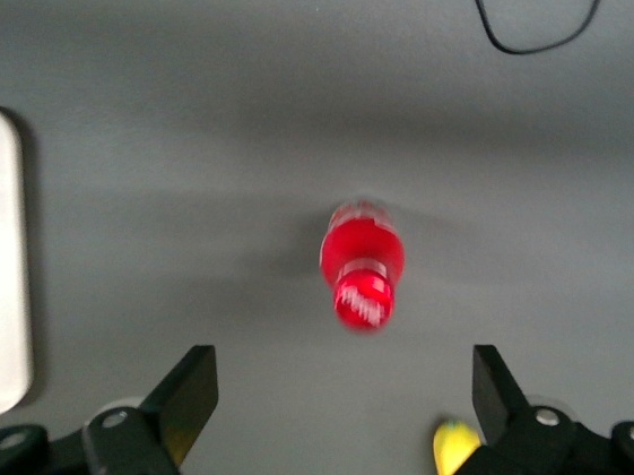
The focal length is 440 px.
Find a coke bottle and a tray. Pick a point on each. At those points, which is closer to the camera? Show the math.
Coke bottle: at (362, 267), depth ~ 20.1 cm
Tray: at (9, 270), depth ~ 36.2 cm
Compare the depths: 20.1 < 36.2
Closer: coke bottle
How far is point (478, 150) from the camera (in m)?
0.37
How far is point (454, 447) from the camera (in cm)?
36.6
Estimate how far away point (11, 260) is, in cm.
36.1
